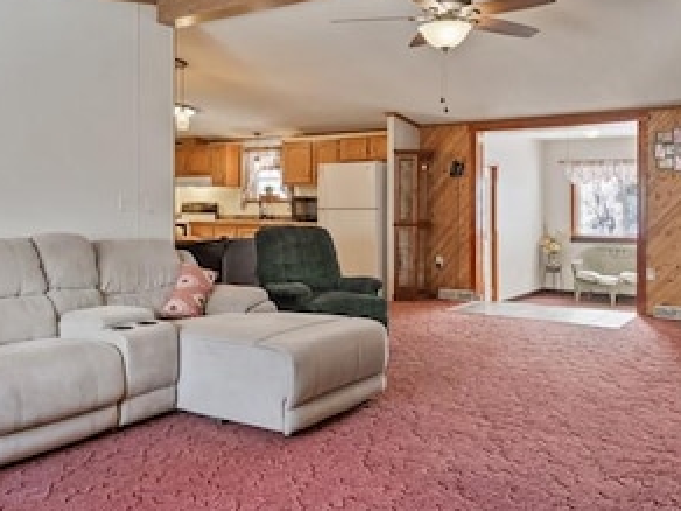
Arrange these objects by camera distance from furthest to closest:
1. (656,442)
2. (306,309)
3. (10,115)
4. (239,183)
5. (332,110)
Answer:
1. (239,183)
2. (332,110)
3. (306,309)
4. (10,115)
5. (656,442)

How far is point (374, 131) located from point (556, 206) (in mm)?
3094

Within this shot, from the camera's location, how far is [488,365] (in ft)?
16.5

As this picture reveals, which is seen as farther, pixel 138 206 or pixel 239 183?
pixel 239 183

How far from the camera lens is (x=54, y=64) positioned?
4.55 m

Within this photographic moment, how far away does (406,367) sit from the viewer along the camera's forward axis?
497cm

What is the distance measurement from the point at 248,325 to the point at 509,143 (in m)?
6.18

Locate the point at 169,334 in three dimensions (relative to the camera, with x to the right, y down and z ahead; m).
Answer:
(-0.90, 0.41, 3.76)

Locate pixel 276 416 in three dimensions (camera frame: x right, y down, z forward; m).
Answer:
(-0.30, 0.77, 3.47)

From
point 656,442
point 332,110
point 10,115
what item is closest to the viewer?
point 656,442

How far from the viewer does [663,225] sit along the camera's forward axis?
22.8 feet

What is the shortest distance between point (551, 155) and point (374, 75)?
13.6ft

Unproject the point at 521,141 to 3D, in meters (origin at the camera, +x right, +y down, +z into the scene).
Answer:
(2.45, -1.56, 9.29)

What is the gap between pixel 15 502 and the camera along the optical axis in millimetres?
2849

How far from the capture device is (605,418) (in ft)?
12.5

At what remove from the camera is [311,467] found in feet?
10.4

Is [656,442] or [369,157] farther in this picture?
[369,157]

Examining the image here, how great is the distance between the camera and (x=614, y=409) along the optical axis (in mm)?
3986

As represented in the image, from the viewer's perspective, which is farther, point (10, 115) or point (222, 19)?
point (222, 19)

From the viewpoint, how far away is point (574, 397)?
4217mm

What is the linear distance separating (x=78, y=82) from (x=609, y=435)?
153 inches

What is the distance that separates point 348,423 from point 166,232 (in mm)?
2196

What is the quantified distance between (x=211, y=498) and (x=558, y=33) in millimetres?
4187
